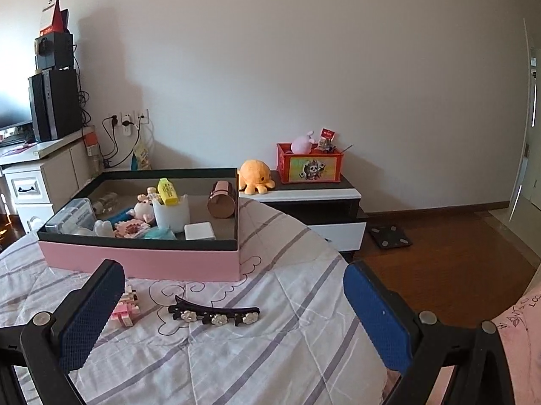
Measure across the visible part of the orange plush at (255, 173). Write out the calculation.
Real size ≈ 15.0 cm
Endpoints: (254, 159), (257, 191)
Size in the image = √((257 − 254)² + (191 − 159)²) = 32 px
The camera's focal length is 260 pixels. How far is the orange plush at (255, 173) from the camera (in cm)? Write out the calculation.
Distance from the camera = focal length × real size / size in the image = 260 × 15.0 / 32 = 121.9 cm
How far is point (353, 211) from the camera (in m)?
1.222
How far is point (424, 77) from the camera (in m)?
1.269
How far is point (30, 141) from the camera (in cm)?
114.3
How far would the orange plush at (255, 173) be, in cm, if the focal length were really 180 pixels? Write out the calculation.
Distance from the camera = focal length × real size / size in the image = 180 × 15.0 / 32 = 84.4 cm
